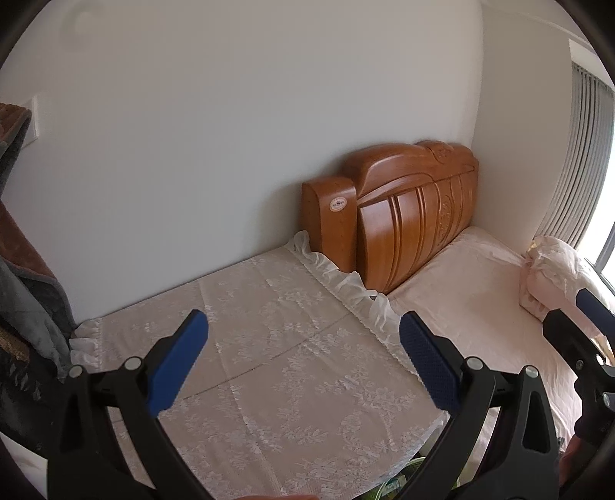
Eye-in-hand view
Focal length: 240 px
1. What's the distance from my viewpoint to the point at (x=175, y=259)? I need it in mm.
The camera is 522 millimetres from the point at (x=175, y=259).
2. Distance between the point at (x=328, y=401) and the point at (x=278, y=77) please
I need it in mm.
Looks like 670 millimetres.
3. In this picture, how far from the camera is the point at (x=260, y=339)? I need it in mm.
Approximately 442 millimetres.
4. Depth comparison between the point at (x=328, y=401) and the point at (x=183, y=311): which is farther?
It would be the point at (x=183, y=311).
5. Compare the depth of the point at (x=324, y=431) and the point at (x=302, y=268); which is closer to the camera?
The point at (x=324, y=431) is nearer.
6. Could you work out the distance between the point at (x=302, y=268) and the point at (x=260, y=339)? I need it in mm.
231 millimetres
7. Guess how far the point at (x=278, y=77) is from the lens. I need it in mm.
439 millimetres, roughly.
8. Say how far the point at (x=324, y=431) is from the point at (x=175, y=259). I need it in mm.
I get 493 millimetres.
